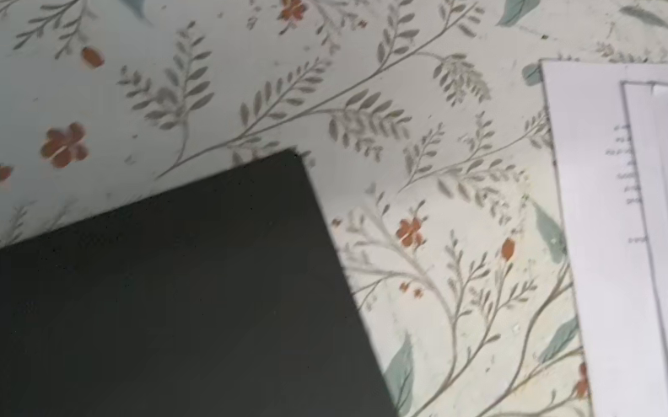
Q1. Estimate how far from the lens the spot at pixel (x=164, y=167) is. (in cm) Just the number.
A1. 26

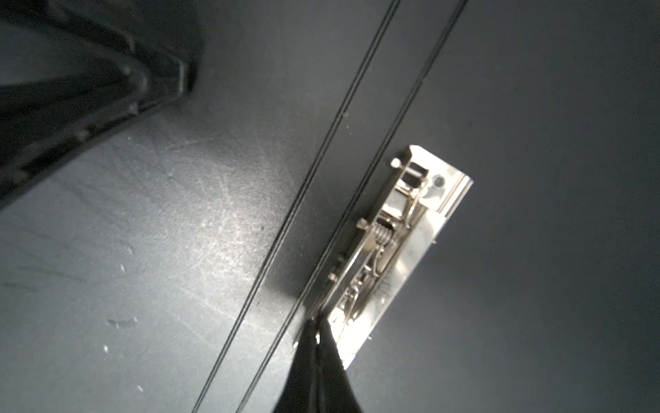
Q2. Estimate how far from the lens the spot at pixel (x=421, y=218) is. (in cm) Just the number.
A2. 9

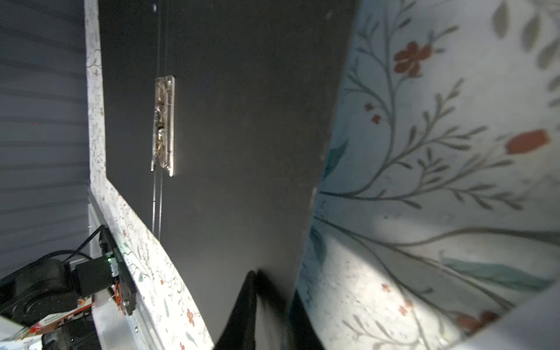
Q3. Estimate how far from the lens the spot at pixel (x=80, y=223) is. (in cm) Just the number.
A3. 62

